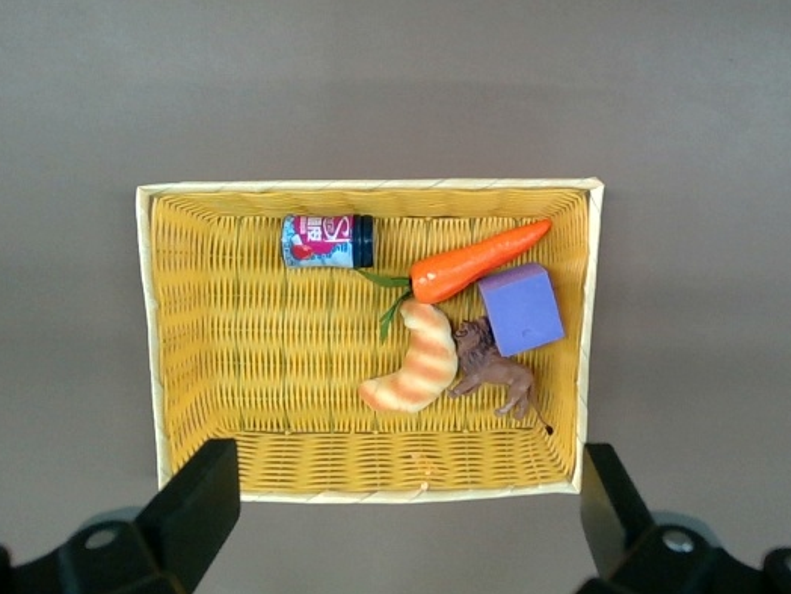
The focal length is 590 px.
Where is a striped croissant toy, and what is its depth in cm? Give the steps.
Pixel: (429, 368)
Endpoints: (392, 410), (442, 313)
Span in pixels = sqrt((442 - 392)^2 + (410 - 313)^2) = 109 px
True span ≈ 10.3 cm
Depth = focal length * true span / span in pixels = 590 * 10.3 / 109 = 55.8 cm
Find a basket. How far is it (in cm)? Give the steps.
Pixel: (264, 346)
Endpoints: (149, 342), (588, 339)
Span in pixels = sqrt((588 - 149)^2 + (342 - 339)^2) = 439 px
True span ≈ 38.3 cm
Depth = focal length * true span / span in pixels = 590 * 38.3 / 439 = 51.5 cm
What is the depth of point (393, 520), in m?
0.600
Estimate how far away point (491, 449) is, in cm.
57.0
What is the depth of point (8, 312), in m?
0.546
